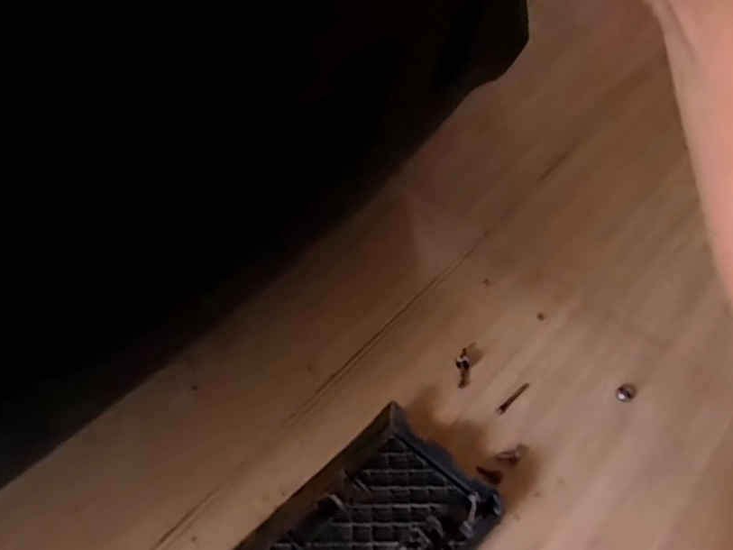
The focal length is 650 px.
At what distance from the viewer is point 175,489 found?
67.2 centimetres

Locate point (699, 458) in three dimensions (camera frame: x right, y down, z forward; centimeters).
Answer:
(36.1, 19.9, 71.5)

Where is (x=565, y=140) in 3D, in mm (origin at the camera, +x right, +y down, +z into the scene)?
(308, -209, 1016)

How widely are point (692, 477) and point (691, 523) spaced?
48 mm

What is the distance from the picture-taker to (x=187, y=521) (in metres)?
0.66

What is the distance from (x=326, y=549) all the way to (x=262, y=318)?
28.5cm

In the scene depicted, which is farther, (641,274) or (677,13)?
(641,274)

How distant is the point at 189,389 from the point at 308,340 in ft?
0.50

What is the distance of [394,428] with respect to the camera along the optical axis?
719 mm

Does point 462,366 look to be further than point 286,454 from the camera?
Yes

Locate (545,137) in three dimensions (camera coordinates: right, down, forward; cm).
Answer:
(28.0, -21.6, 102.9)

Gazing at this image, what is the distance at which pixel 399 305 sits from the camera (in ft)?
2.84

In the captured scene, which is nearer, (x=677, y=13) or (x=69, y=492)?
(x=677, y=13)

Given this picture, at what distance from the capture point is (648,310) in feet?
2.79

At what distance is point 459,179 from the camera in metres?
0.92

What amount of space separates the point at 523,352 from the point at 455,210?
0.23m

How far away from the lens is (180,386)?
0.73 meters

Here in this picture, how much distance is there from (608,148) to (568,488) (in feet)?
1.68

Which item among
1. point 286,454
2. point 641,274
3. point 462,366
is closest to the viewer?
point 286,454

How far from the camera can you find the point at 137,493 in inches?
25.91

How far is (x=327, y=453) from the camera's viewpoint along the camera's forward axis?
722 millimetres

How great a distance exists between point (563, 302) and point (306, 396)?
38.0cm

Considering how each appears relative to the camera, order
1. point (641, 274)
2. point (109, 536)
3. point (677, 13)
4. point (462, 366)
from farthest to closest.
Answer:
point (641, 274)
point (462, 366)
point (109, 536)
point (677, 13)
